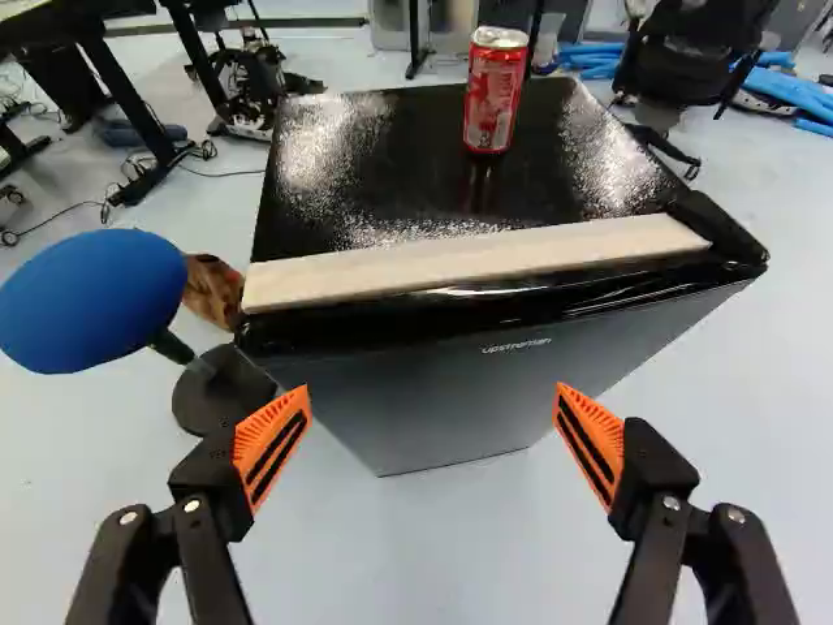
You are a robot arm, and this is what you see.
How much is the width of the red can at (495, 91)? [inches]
2.2
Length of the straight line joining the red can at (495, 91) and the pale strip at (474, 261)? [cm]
18.8
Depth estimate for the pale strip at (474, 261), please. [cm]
28.0
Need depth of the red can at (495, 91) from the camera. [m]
0.317
